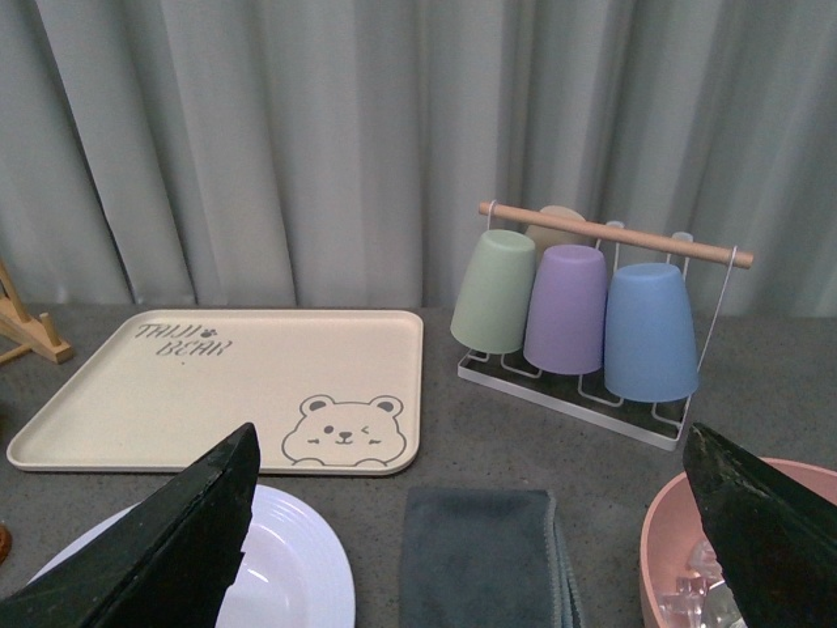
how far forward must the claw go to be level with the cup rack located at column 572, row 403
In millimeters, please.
330

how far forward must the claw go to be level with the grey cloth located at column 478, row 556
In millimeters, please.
162

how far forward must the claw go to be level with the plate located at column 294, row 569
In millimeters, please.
147

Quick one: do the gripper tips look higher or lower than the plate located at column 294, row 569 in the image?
higher

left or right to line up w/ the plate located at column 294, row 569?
left

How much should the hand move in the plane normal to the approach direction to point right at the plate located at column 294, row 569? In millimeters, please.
left: 94, down: 259

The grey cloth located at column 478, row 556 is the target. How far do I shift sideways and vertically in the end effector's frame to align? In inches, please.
right: 1.3, down: 10.4

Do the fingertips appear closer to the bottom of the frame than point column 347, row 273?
yes

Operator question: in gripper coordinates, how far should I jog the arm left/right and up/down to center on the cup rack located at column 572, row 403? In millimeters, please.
right: 143, down: 261

